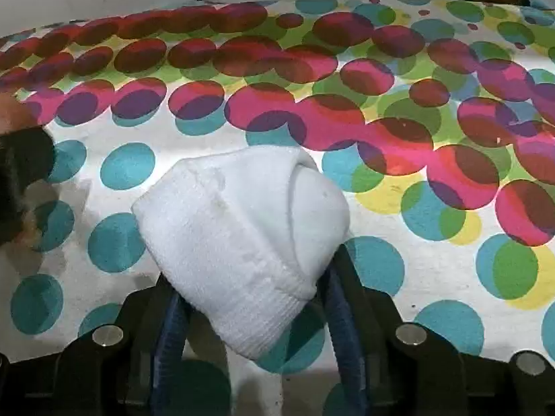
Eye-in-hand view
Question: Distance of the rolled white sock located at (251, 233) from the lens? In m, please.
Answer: 0.09 m

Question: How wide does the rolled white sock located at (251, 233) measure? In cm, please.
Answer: 4 cm

